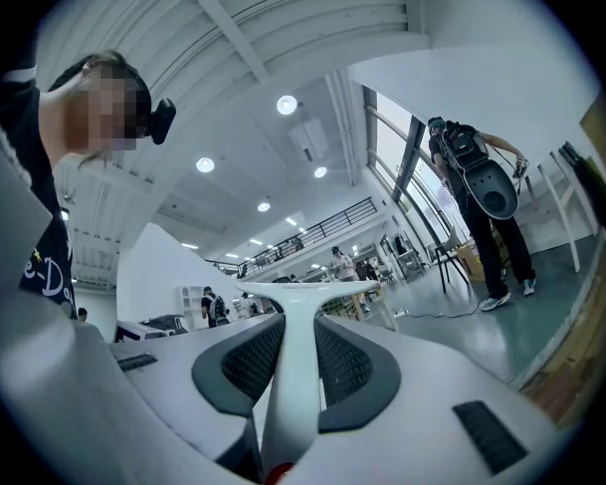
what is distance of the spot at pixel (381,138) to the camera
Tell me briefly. Roughly 3.51 m.
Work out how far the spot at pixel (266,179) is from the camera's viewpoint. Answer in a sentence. Its depth is about 5.62 m.
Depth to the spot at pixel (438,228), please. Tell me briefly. Around 2.98 m.
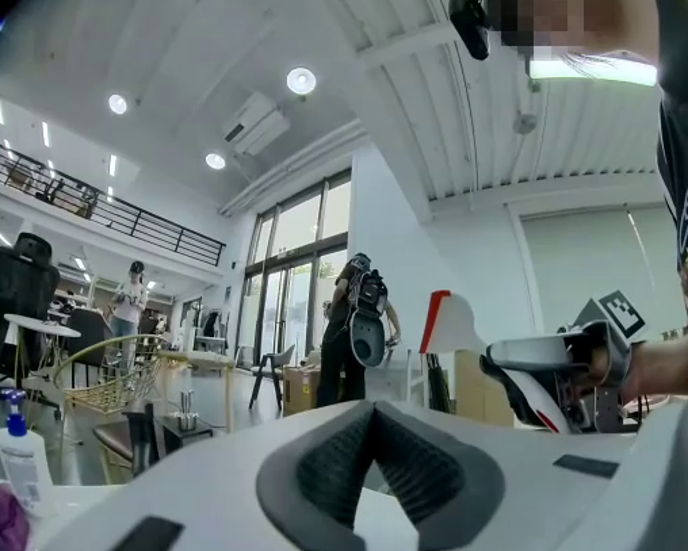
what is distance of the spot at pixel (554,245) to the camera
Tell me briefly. Roughly 1.65 m.
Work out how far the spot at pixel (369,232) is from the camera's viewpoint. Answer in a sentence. Its depth is about 3.04 m.
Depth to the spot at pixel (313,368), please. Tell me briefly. Around 2.18 m.
